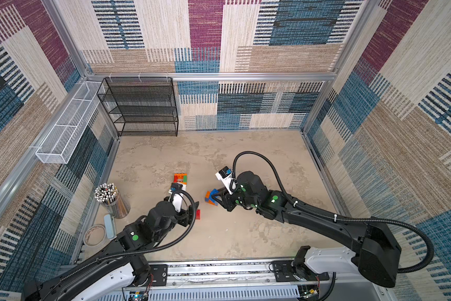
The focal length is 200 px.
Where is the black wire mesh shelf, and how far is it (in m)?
(137, 106), 1.120 m
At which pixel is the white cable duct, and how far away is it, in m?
(166, 293), 0.720 m
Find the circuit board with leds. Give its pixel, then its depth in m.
(307, 292), 0.723 m
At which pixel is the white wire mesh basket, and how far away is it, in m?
(58, 146), 0.716 m
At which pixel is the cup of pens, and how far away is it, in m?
(108, 195), 0.766 m
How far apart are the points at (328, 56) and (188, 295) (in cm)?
116.8
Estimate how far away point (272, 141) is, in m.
1.198
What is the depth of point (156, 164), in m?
1.089
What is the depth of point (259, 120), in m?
1.226
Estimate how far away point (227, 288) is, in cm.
73.2
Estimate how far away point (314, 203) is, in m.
0.929
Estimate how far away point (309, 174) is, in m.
1.032
